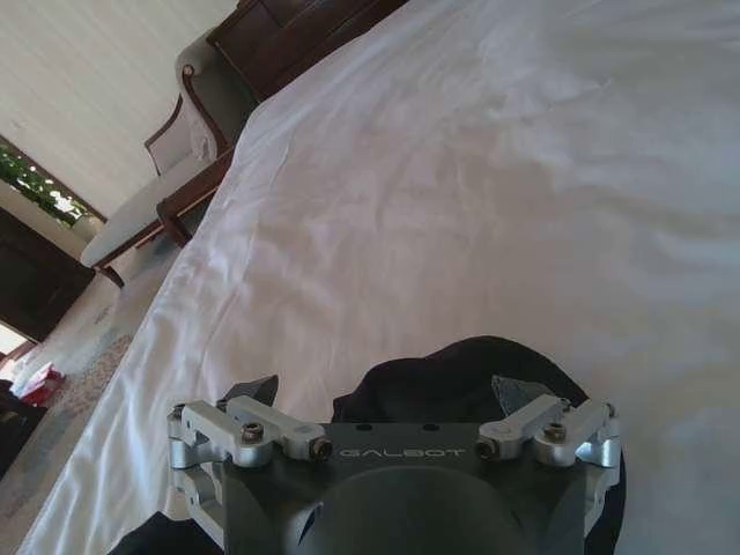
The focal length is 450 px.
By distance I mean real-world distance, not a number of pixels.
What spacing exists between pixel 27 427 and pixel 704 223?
3390 millimetres

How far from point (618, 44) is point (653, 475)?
402 mm

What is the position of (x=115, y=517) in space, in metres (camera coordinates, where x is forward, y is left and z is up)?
(0.437, 0.243, -0.231)

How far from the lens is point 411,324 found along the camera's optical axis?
36.3 centimetres

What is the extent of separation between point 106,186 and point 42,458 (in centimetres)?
231.2

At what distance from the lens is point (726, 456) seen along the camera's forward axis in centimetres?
20.2

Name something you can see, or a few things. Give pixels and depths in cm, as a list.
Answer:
- dark fabric (463, 376): 28.1 cm

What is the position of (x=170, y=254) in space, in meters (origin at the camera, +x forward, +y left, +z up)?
(3.368, 1.445, 0.192)

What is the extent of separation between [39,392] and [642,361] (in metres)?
3.517

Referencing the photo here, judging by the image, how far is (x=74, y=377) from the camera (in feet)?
9.336

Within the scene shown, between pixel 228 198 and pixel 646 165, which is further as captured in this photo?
pixel 228 198

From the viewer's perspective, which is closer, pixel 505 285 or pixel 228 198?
pixel 505 285

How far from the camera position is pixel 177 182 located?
3.021m

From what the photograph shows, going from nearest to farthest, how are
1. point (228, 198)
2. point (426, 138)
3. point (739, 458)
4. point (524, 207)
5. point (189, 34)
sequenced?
point (739, 458) → point (524, 207) → point (426, 138) → point (228, 198) → point (189, 34)

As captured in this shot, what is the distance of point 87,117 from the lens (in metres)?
3.392

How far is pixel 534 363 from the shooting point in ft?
0.836

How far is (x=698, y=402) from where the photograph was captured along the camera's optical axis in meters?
0.221

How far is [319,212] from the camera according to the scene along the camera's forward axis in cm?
60.6
